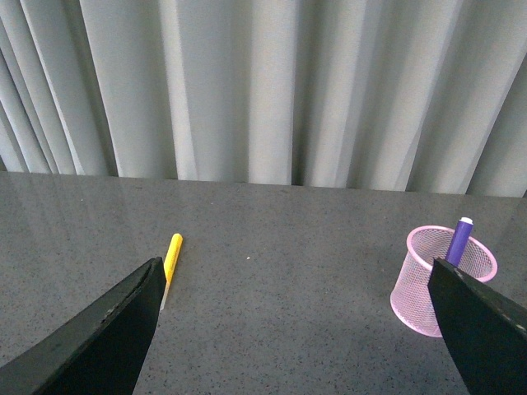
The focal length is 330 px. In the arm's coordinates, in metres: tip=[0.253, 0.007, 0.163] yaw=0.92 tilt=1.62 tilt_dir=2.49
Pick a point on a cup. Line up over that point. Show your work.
Cup: at (413, 290)
Going straight down, the gripper lands: below the picture
Error right in the picture ≈ 0.164 m
Error up in the picture ≈ 0.196 m
Picture right, in the arm's axes = (cos(yaw), sin(yaw)) = (cos(0.92), sin(0.92)) = (0.606, 0.796)
Picture up, in the arm's axes = (-sin(yaw), cos(yaw)) = (-0.796, 0.606)
Move = error right × picture right + error up × picture up = 0.164 × (0.606, 0.796) + 0.196 × (-0.796, 0.606) = (-0.057, 0.249) m
New position = tip + move = (0.253, 0.007) + (-0.057, 0.249) = (0.196, 0.256) m
Distance to move = √((-0.057)² + 0.249²) = 0.255 m
Lined up to begin with (within 0.02 m)? 0.255 ≥ 0.02, so no
